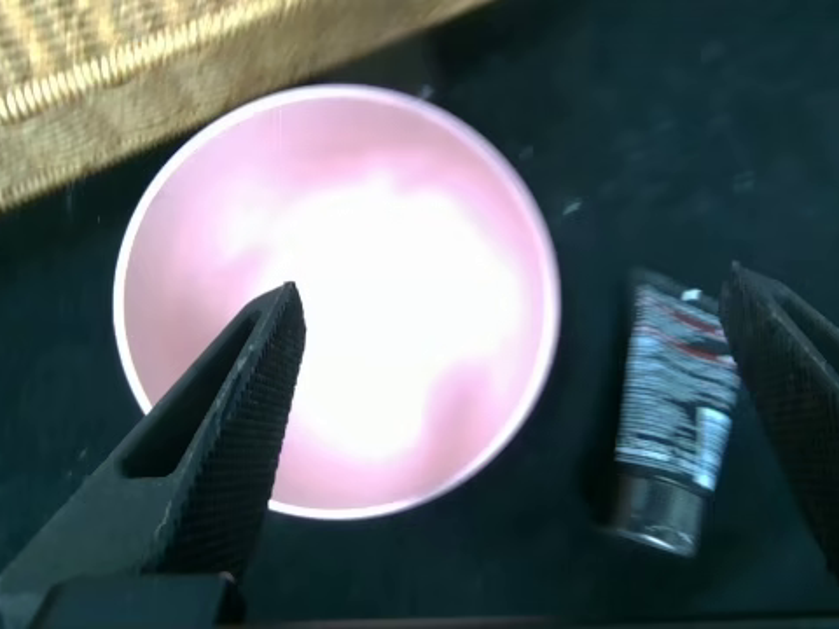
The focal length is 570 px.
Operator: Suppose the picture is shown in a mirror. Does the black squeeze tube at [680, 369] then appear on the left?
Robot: yes
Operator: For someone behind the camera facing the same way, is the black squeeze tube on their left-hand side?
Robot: no
